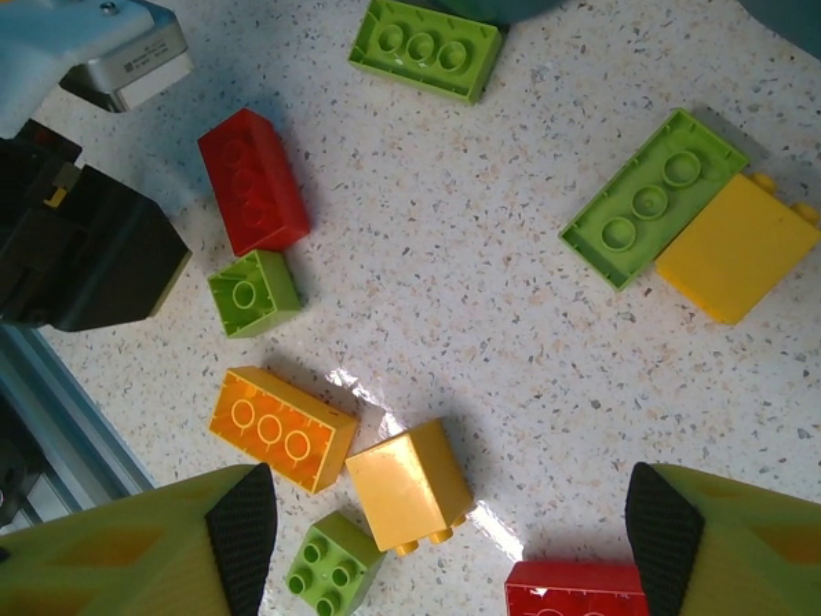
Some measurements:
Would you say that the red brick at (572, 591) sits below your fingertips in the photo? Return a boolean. true
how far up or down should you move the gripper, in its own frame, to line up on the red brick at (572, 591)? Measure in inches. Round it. down by 4 in
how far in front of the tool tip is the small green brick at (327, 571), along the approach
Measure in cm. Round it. roughly 8 cm
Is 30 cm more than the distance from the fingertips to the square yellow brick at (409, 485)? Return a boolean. true
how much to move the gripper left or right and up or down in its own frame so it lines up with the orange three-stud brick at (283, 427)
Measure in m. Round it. left by 0.07 m, down by 0.09 m
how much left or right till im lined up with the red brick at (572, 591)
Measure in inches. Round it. right by 2 in
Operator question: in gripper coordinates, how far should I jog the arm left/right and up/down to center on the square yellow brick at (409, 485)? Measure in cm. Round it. left by 1 cm, down by 8 cm
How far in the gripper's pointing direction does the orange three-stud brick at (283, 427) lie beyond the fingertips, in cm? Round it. roughly 12 cm
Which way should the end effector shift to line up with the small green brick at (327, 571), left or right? left
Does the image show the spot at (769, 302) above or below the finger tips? above
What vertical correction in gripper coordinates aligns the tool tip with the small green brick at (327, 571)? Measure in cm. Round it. down by 14 cm
